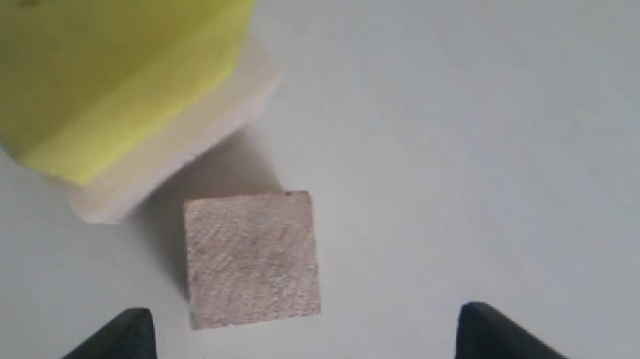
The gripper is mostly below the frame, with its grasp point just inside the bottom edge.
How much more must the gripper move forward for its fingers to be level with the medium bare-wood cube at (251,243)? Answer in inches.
around 3.1 inches
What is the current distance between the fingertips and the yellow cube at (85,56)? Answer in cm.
around 7.8 centimetres
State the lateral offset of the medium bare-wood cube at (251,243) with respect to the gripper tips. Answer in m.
left: 0.019 metres
